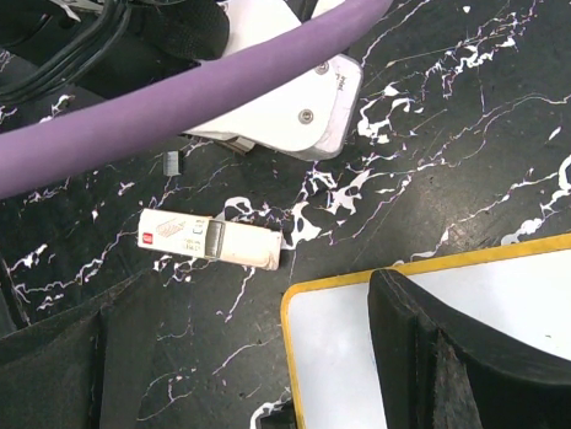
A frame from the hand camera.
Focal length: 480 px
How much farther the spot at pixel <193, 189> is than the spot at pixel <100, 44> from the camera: 23.0 cm.
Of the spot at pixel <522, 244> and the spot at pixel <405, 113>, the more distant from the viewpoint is the spot at pixel <405, 113>.
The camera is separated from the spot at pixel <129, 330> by 11.8 cm.
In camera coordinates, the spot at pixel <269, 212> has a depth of 35.0 cm.
